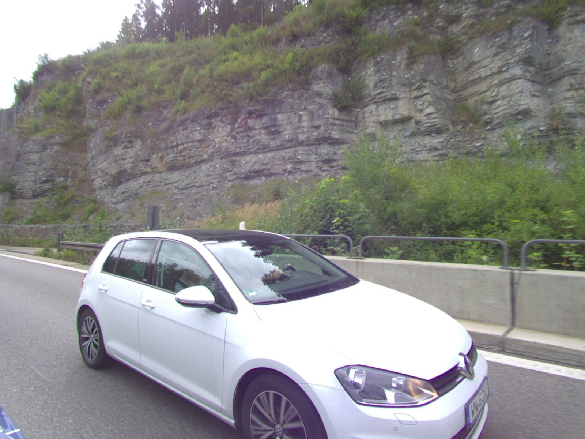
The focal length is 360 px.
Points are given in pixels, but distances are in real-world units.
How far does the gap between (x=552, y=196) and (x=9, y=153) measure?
48.8m

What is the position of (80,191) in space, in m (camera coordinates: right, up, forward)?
(-22.23, 2.87, 37.18)

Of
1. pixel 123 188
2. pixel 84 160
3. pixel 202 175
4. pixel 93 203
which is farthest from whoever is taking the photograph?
pixel 84 160

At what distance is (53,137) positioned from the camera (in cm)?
3955

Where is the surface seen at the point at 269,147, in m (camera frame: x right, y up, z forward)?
(-1.85, 5.63, 29.26)

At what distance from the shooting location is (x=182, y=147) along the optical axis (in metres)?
31.3

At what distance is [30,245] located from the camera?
25670 mm

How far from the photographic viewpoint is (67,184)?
36.9 m

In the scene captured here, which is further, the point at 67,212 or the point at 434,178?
the point at 67,212

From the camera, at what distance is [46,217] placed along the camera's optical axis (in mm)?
34934

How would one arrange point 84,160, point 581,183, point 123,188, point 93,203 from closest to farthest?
point 581,183 → point 123,188 → point 93,203 → point 84,160

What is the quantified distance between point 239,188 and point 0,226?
20747 millimetres

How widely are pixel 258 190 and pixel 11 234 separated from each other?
20.1 metres

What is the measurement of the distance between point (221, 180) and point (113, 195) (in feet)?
43.9

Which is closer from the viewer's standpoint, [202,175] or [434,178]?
[434,178]

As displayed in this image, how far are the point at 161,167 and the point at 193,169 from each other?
3.65 meters

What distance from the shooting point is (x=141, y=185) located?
3258 centimetres

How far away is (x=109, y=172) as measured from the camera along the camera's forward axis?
3549cm

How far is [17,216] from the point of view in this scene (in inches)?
1432

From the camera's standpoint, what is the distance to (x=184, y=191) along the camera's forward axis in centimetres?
3096

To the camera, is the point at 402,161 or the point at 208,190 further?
the point at 208,190

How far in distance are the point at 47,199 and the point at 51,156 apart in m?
5.03

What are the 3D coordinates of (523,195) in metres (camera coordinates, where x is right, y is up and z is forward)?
(5.36, 0.55, 8.81)
